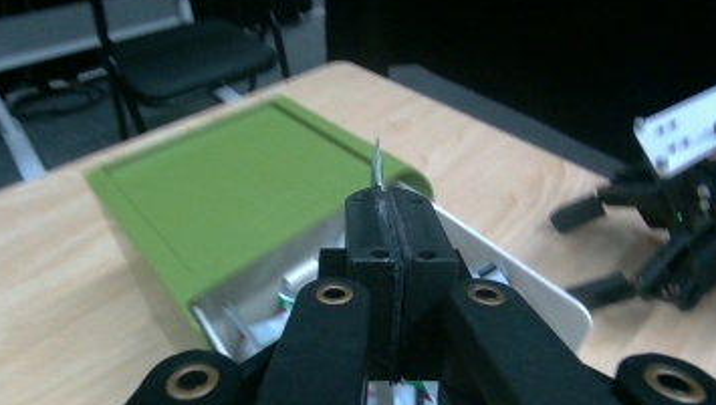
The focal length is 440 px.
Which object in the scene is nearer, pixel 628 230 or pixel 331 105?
pixel 628 230

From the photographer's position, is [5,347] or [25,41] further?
[25,41]

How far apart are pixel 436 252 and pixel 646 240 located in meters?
0.39

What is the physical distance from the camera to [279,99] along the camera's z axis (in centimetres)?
30.4

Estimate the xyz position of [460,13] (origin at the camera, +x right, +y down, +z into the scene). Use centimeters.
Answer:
(24.5, -45.6, 106.8)

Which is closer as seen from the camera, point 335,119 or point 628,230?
point 628,230

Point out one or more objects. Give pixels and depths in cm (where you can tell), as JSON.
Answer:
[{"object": "green lid", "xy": [228, 186], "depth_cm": 23.6}, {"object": "thin pale packet", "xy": [378, 162]}]

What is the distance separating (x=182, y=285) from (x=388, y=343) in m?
0.12

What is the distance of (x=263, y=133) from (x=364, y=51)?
50.25 inches

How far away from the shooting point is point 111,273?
1.135 feet

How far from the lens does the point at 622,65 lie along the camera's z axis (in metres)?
0.79

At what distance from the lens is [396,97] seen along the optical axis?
570 millimetres

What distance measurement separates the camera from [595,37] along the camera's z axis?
31.83 inches

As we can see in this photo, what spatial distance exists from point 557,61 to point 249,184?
84.2 centimetres

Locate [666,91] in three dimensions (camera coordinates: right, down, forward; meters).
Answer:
(0.509, -0.183, 0.741)

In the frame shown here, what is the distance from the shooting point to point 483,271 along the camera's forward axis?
0.720 ft

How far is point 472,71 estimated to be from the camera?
1102 mm

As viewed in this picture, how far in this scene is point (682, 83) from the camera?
2.354 feet
